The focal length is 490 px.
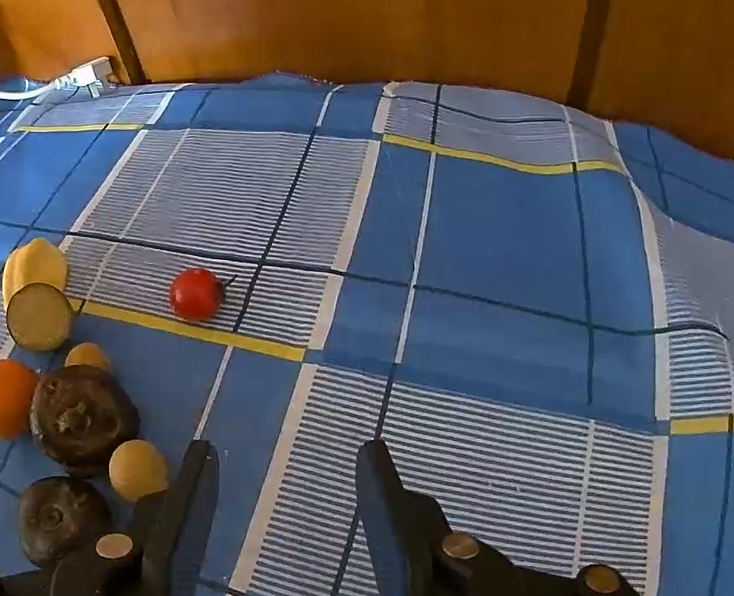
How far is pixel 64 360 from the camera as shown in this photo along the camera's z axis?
0.709 ft

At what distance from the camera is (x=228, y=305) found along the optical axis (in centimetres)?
23.5

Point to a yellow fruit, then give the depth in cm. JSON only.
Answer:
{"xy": [35, 265], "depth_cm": 22.3}

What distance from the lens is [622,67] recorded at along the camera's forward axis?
1.005 feet

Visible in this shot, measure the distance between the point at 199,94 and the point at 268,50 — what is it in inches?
2.68

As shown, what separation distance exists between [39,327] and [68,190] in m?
0.140

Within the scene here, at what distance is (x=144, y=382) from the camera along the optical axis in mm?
211

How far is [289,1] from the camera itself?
1.035ft

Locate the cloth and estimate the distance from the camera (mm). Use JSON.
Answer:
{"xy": [534, 261], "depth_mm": 249}

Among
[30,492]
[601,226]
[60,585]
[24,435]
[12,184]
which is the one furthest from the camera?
[12,184]

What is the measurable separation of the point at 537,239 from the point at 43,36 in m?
0.465

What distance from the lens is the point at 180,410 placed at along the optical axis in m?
0.204

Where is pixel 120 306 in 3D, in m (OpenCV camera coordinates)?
(-0.130, 0.003, 0.235)

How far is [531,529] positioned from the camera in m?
0.175

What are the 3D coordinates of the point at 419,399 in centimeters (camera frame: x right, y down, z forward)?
(2.3, 4.4, 20.7)

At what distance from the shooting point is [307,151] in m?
0.297

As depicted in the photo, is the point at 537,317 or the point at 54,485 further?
the point at 537,317

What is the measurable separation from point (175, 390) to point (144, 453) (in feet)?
0.134

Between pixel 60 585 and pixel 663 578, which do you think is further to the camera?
pixel 663 578
